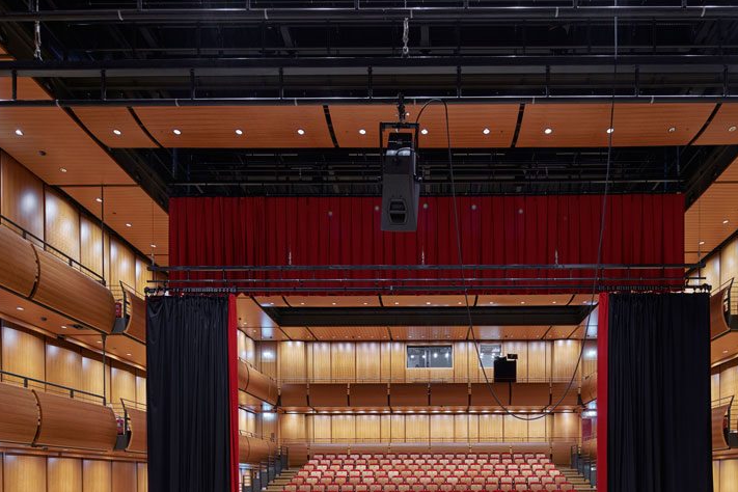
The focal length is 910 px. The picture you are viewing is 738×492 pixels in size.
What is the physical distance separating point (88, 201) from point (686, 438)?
1090 cm

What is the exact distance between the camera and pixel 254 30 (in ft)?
40.4

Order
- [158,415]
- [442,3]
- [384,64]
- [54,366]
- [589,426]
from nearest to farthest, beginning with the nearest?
1. [384,64]
2. [442,3]
3. [158,415]
4. [54,366]
5. [589,426]

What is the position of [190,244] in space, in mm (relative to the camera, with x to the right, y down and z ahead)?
(-2759, -20, 14309)

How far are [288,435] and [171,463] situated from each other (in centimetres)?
1409

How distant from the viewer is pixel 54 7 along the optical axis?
10860 mm

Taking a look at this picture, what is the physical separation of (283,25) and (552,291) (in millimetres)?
5735

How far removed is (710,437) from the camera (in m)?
12.7

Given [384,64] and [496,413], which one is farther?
[496,413]

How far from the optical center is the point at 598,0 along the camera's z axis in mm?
10976

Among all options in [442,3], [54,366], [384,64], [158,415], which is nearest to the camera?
[384,64]

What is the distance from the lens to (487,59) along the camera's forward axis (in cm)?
793

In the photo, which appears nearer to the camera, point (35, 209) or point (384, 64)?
point (384, 64)

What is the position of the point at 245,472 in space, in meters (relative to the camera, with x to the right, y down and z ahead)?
(-3.19, 5.87, 23.60)

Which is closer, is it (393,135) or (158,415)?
(393,135)

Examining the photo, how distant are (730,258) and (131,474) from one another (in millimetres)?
13819

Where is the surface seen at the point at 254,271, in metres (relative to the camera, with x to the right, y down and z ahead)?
(-1.77, 0.40, 14.31)

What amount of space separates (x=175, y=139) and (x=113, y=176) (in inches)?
106

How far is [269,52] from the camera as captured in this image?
12317mm

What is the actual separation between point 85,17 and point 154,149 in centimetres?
857

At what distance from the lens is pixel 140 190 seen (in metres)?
15.3

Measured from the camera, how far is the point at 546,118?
11448 mm

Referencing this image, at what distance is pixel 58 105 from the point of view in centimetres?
848
